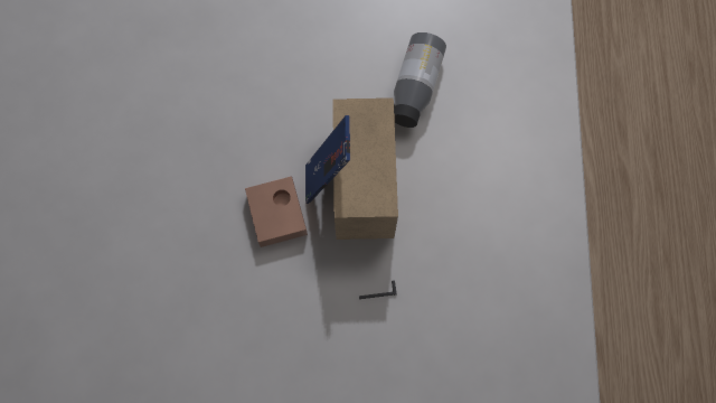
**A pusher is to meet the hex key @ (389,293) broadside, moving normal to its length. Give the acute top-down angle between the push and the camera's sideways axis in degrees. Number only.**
82

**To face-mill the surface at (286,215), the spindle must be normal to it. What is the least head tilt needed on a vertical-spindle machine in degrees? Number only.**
0

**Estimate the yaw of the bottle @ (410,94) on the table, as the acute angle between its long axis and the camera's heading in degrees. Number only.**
16

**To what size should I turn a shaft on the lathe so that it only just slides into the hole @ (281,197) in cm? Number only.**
2

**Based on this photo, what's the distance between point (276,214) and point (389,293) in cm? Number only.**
15

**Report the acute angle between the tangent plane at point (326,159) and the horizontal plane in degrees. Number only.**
70

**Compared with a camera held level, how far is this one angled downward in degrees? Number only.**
72

